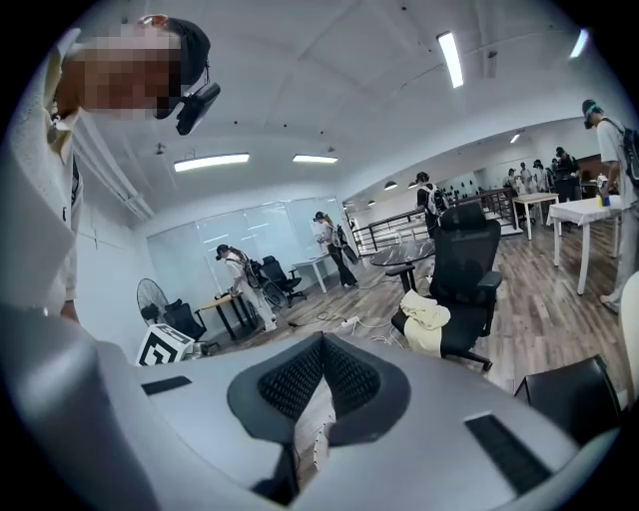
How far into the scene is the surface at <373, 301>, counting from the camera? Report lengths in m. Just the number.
2.29

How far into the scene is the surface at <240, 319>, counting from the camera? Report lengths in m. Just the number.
3.23

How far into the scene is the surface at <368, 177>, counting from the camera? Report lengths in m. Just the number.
4.74

